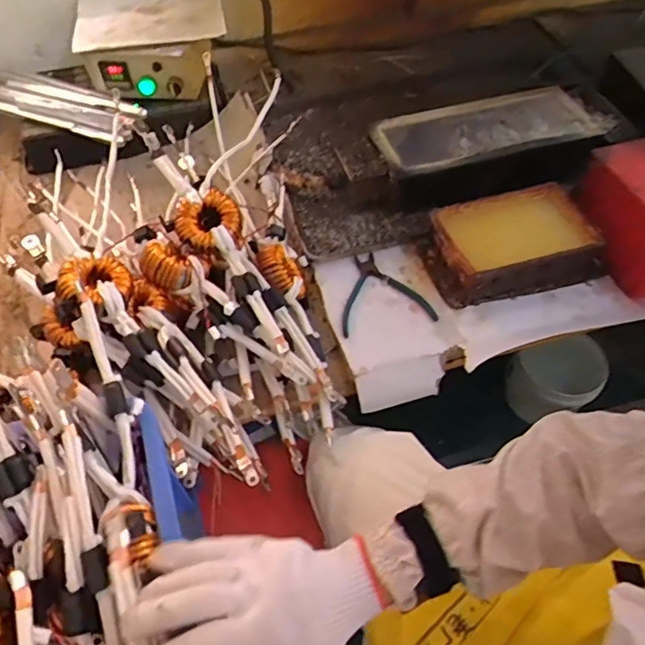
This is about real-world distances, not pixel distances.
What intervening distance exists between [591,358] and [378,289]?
81.9 centimetres

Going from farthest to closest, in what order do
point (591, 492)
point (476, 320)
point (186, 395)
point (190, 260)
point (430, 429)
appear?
point (430, 429) > point (476, 320) > point (190, 260) > point (186, 395) > point (591, 492)

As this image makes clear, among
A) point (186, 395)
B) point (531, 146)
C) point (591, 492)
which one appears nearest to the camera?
point (591, 492)

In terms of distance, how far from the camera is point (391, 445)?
64.2 centimetres

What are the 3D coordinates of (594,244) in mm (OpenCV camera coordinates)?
(365, -105, 715)

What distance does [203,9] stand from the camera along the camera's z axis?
0.98 meters

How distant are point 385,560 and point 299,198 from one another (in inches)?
24.13

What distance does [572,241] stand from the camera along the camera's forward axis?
29.39 inches

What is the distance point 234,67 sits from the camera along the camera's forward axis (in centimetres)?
112.0

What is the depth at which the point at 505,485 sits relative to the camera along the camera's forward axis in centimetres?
39.6

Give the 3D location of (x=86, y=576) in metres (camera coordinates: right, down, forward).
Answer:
(-0.180, 0.194, 0.407)

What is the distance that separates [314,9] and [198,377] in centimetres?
96.3

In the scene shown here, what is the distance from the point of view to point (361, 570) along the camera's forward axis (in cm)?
39.7

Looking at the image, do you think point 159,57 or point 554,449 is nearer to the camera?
point 554,449

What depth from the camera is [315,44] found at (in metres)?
1.40

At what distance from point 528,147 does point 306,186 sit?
1.174ft

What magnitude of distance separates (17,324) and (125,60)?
487mm

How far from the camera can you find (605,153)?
29.63 inches

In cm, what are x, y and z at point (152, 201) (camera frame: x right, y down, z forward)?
(-28.2, -20.1, 88.3)

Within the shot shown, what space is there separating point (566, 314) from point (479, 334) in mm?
129

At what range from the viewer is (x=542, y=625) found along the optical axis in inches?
18.73

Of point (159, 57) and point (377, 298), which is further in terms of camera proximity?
point (159, 57)
